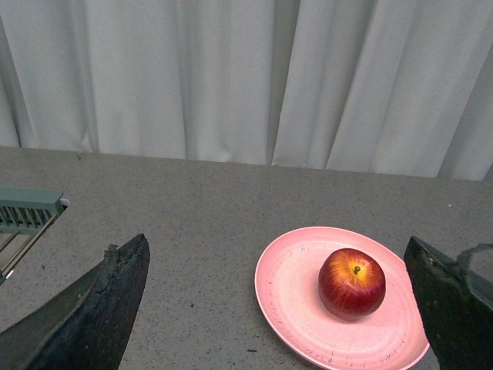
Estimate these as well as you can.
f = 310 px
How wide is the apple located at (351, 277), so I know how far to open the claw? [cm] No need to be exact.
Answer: Approximately 8 cm.
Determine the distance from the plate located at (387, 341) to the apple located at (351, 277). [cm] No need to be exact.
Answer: Approximately 9 cm.
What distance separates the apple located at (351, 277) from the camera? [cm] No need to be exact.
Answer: Approximately 36 cm.
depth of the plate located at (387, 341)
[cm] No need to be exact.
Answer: Approximately 37 cm.
